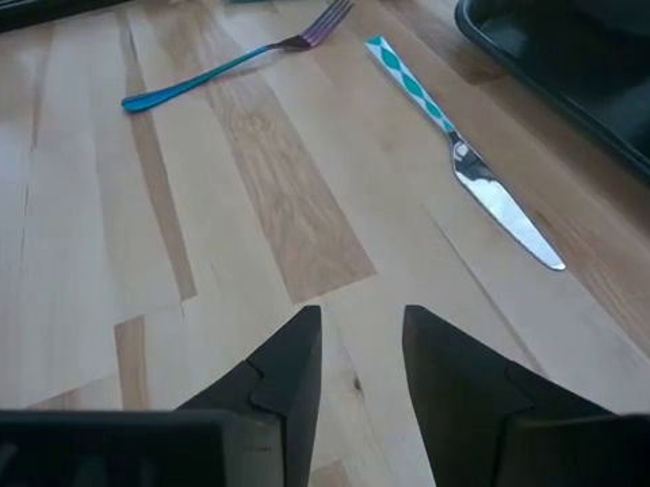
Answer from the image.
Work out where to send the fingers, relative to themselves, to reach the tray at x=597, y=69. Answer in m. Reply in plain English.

I can touch the tray with my fingertips by moving 0.183 m right, 0.065 m up and 0.235 m forward.

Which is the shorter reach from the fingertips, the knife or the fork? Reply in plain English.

Between the knife and the fork, the end effector is closest to the knife.

